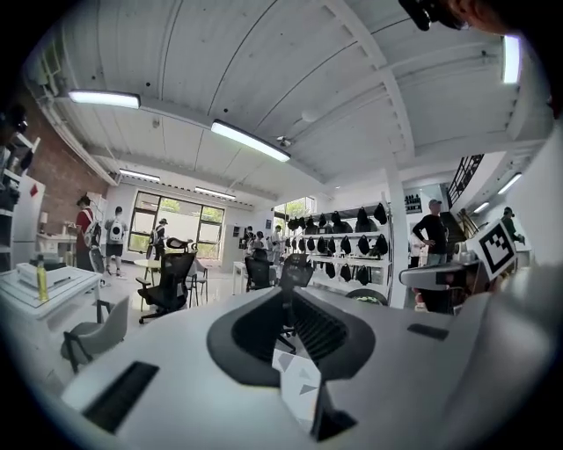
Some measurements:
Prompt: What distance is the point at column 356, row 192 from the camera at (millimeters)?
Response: approximately 6528 mm

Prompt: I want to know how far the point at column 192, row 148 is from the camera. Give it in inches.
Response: approximately 82.0 in

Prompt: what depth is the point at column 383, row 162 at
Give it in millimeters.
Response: approximately 1969 mm

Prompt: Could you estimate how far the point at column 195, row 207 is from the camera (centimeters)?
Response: approximately 412.5 cm

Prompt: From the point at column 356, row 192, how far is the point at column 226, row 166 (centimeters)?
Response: approximately 643.9 cm

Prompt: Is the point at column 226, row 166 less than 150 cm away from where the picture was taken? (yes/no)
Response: no

